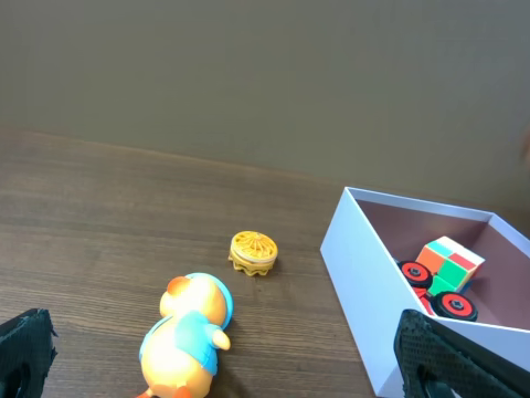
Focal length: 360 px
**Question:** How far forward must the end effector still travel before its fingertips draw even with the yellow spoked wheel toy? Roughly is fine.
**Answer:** Roughly 252 millimeters.

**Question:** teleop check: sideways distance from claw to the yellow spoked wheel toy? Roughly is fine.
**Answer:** That's 30 millimeters to the right.

